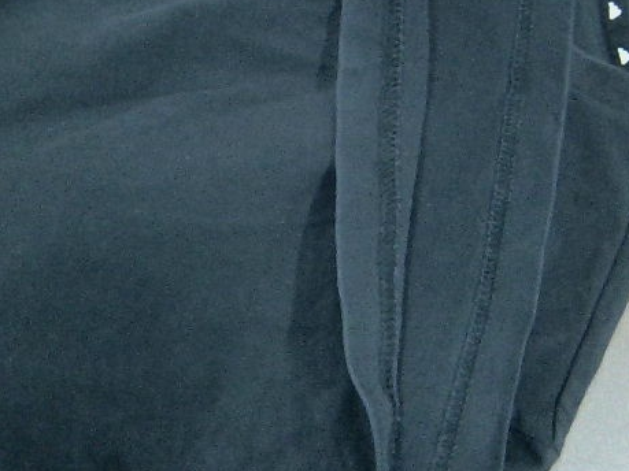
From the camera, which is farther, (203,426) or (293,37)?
(293,37)

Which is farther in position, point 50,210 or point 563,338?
point 563,338

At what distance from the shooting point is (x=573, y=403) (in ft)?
0.709

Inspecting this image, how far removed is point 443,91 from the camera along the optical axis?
22.1cm

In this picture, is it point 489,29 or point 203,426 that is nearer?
point 203,426

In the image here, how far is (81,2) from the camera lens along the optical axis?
0.654ft

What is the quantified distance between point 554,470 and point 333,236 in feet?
0.356

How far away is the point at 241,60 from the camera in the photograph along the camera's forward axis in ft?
0.680

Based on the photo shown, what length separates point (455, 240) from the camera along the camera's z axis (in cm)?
21.3

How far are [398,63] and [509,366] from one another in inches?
4.29

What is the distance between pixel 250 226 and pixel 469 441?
97 mm

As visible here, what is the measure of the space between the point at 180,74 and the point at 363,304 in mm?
94

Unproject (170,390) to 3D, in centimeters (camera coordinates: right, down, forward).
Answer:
(-4.1, 4.4, 18.4)

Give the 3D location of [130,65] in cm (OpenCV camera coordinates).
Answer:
(-5.8, -5.4, 19.9)

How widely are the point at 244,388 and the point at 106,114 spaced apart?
0.306ft

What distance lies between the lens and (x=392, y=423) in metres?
0.197

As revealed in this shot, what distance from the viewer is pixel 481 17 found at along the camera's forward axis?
22.8cm

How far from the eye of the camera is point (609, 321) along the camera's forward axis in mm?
222

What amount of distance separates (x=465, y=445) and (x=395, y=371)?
3.3cm

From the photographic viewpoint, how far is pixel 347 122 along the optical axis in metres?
0.211

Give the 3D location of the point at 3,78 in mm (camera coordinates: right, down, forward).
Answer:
(-94, -47, 192)
